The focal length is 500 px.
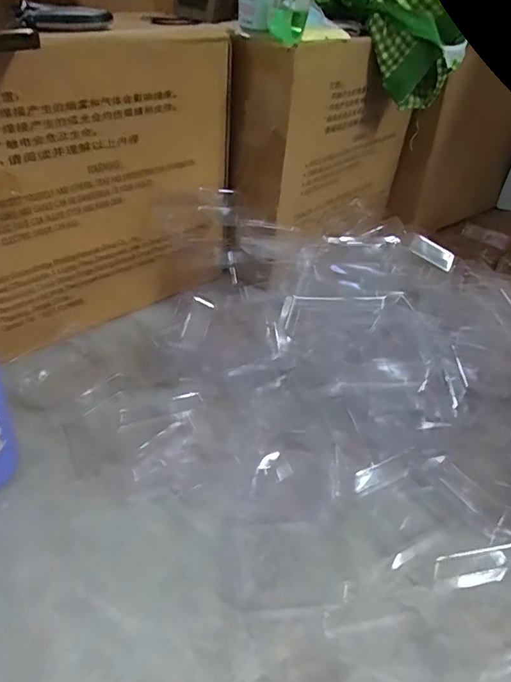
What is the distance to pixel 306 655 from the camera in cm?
31.5

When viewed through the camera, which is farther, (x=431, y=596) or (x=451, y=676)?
(x=431, y=596)

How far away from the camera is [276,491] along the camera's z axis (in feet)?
1.272

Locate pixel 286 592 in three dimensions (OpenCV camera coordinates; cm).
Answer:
(2.1, 16.1, 33.9)

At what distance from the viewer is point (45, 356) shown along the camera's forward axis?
0.483 metres

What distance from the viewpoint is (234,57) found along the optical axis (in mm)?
457

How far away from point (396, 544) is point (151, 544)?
17.3cm

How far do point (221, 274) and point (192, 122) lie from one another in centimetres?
18.5

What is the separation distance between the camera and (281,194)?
1.693ft

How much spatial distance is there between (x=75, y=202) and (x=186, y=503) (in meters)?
0.273

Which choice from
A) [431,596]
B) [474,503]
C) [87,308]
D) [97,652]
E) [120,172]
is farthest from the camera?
[87,308]

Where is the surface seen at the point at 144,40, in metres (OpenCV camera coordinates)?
(-0.092, -0.250, 0.391)

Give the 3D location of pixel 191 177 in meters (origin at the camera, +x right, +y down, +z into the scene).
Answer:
(-0.066, -0.172, 0.505)

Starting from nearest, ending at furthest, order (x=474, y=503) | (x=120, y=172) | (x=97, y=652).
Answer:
(x=97, y=652), (x=474, y=503), (x=120, y=172)

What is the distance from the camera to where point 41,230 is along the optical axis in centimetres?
43.2

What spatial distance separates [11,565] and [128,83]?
1.230 ft

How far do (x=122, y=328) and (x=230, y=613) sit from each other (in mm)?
296

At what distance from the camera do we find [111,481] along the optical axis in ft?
1.286

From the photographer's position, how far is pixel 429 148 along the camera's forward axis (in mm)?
659

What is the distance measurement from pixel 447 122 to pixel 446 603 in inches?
22.59

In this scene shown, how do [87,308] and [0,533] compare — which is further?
[87,308]

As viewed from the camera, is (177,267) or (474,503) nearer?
(474,503)

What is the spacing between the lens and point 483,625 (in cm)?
33.5
